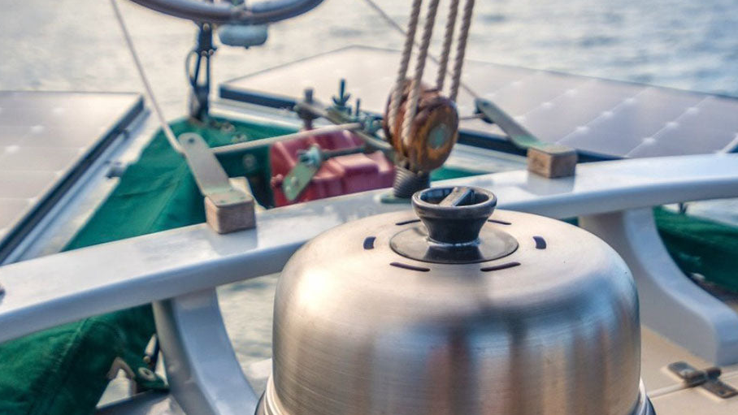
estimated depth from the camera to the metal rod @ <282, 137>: 2.08 m
